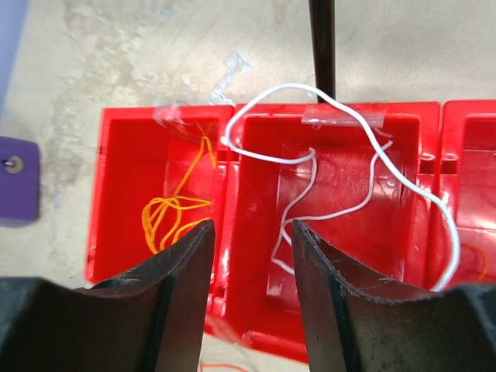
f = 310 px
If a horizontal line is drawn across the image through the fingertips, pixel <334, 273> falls below it.
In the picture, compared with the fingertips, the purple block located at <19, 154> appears higher.
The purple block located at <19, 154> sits 37.0 centimetres from the gripper's fingertips.
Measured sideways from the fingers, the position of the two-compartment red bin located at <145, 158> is 9.9 centimetres to the left.
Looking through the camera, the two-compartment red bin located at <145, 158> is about 27.9 centimetres away.
